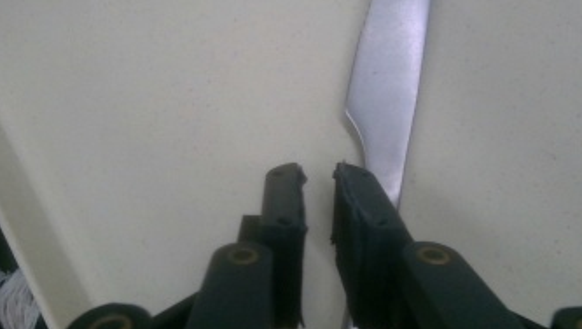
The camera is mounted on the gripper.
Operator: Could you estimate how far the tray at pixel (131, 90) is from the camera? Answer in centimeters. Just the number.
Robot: 14.3
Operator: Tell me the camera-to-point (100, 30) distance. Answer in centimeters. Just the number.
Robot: 14.9
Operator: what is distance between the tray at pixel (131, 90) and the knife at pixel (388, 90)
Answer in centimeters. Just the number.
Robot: 9.4
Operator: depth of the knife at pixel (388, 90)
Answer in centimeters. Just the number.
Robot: 12.6
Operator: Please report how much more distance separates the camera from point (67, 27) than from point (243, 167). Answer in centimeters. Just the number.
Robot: 2.0
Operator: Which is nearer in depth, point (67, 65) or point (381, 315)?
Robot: point (381, 315)
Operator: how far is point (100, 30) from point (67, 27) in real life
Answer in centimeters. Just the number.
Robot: 1.6
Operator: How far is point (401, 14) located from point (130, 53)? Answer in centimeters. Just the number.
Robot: 10.1
